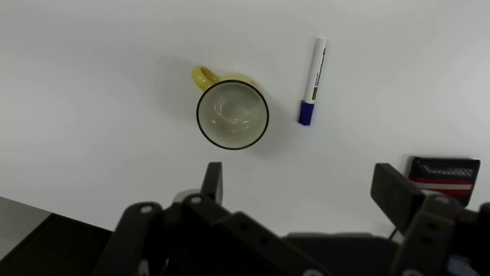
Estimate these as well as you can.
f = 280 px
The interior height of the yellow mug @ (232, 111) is 3.1 in.
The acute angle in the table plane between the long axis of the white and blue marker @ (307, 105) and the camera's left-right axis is 83 degrees.
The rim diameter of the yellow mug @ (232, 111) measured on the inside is 3.5 in.
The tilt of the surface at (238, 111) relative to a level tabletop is 2 degrees.
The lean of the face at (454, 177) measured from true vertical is 75 degrees.
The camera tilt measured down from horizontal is 67 degrees.
